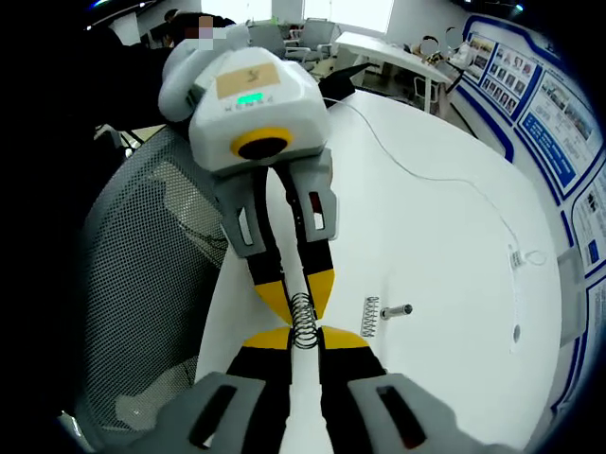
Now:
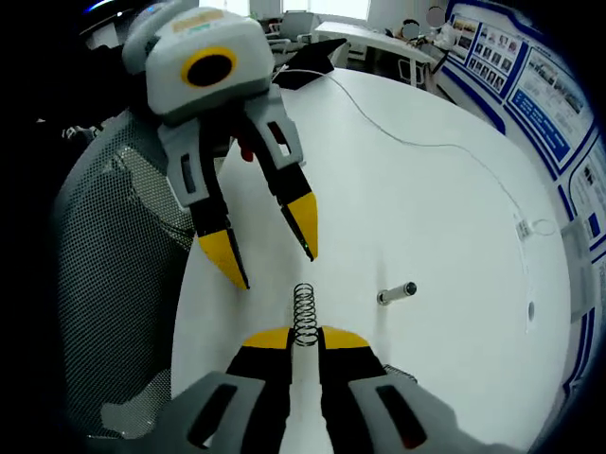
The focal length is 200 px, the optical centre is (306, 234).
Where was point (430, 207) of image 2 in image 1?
[432, 238]
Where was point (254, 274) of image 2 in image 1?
hidden
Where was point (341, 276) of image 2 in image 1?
[352, 294]
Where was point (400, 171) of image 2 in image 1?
[409, 204]
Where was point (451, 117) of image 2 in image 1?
[460, 148]
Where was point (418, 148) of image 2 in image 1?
[427, 181]
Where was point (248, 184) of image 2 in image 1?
[277, 207]
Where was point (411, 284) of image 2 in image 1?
[408, 306]
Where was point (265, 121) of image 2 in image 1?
moved
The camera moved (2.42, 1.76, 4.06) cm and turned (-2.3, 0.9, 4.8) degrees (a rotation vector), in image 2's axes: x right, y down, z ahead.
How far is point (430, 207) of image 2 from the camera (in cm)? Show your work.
In image 1: (432, 238)
Lens distortion: too large to triangulate
Depth by eye: about 24.7 cm
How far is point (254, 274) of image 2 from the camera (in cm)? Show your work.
In image 1: hidden, so can't triangulate
Depth by eye: about 20.1 cm
